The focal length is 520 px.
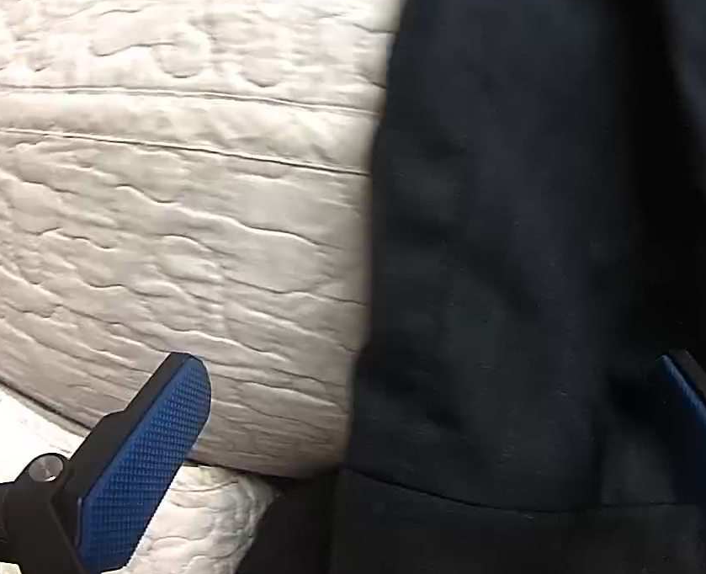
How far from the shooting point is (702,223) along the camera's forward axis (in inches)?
4.23

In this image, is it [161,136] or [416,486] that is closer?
[416,486]

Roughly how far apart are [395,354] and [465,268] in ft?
0.088

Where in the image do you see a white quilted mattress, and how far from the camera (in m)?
(134, 58), 0.158 m

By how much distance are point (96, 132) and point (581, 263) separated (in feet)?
0.515

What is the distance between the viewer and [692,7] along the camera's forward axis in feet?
0.341

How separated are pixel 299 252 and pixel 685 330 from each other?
0.106 meters

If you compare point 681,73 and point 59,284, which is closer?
point 681,73

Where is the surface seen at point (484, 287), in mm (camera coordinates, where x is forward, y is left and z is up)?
(121, -31, 0)

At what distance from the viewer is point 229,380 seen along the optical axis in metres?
0.144

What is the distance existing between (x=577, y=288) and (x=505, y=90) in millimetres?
54

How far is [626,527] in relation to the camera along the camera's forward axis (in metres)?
0.114

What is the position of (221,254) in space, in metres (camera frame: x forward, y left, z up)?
(0.146, 0.038, 0.008)

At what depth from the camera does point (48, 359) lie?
0.156 m

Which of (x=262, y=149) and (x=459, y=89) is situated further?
(x=262, y=149)

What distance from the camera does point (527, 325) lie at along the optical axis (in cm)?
12.0

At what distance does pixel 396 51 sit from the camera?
12.8 cm

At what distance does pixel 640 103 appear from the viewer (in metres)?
0.115
